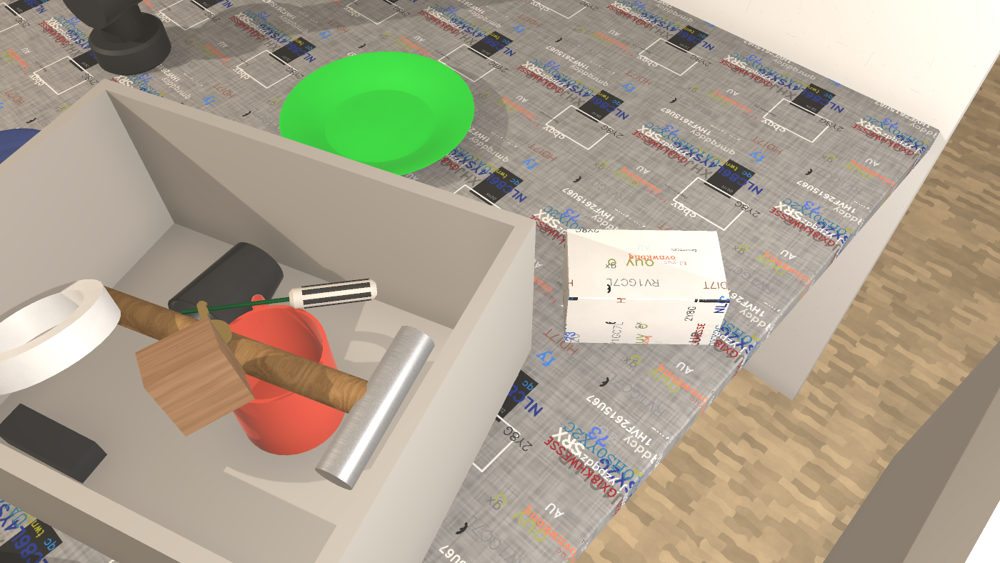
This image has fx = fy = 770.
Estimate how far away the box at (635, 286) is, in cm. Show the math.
True span ≈ 13.6 cm
Edges: (563, 285), (727, 288)
Apparent span = √((727 − 563)² + (288 − 285)²) = 164 px
Distance = focal length × true span / apparent span = 770 × 13.6 / 164 = 63.9 cm
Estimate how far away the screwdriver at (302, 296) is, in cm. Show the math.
True span ≈ 12.8 cm
Edges: (208, 308), (376, 288)
Apparent span = √((376 − 208)² + (308 − 288)²) = 169 px
Distance = focal length × true span / apparent span = 770 × 12.8 / 169 = 58.3 cm
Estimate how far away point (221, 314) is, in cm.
63.0
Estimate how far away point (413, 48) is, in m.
0.957
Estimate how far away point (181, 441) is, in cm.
63.1
